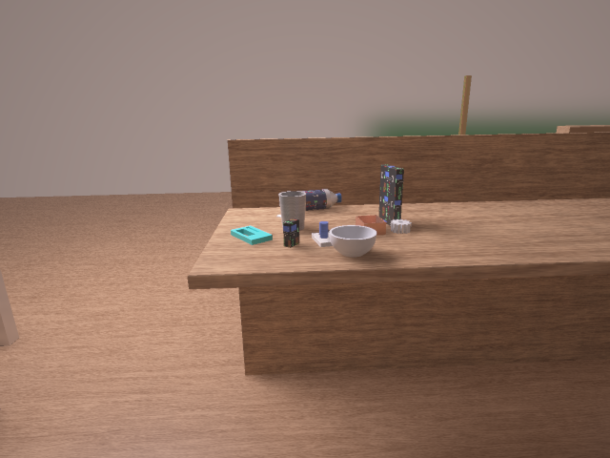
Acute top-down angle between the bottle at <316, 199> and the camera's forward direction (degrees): 74
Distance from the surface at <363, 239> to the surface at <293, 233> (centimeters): 17
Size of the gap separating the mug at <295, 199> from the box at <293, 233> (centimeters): 8
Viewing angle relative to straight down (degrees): 73
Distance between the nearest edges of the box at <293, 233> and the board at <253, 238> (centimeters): 5
